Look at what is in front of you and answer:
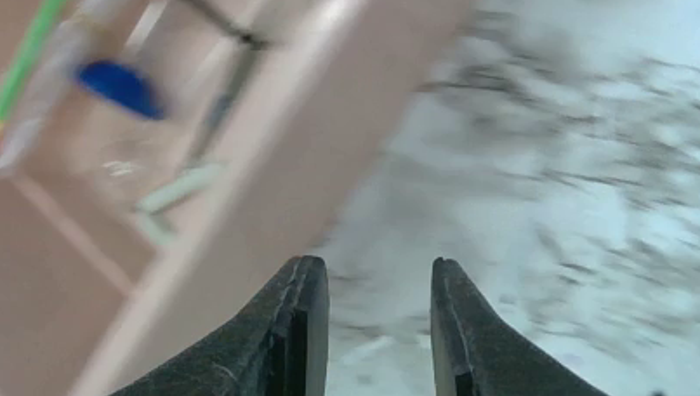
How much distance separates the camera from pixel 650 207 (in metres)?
0.32

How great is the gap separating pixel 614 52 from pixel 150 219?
10.31 inches

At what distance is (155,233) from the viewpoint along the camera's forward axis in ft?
1.40

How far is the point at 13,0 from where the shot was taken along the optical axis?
0.38 meters

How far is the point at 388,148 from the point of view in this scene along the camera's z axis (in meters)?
0.38

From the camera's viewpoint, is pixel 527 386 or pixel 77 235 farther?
pixel 77 235

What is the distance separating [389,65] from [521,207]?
0.10 m

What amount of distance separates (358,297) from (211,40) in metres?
0.17

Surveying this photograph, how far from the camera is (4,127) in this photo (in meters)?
0.39

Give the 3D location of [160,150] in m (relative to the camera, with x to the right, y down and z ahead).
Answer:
(-0.105, -0.027, 0.430)

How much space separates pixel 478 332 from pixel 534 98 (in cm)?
26.3

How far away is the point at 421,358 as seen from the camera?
368 millimetres

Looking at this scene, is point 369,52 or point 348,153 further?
point 348,153

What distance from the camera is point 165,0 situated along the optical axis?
1.378 feet

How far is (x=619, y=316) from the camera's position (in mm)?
328

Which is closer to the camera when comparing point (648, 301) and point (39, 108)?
point (648, 301)

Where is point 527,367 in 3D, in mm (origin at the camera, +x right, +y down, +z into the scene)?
(21, 20, 89)

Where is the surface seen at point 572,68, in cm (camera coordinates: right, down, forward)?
(10.3, -6.0, 34.0)

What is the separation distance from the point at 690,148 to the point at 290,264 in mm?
240

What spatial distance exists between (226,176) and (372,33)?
0.07 meters

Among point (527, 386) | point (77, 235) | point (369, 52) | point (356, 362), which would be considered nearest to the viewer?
point (527, 386)

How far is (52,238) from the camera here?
1.298ft

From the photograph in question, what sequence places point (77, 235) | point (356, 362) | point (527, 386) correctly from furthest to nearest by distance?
point (77, 235) → point (356, 362) → point (527, 386)
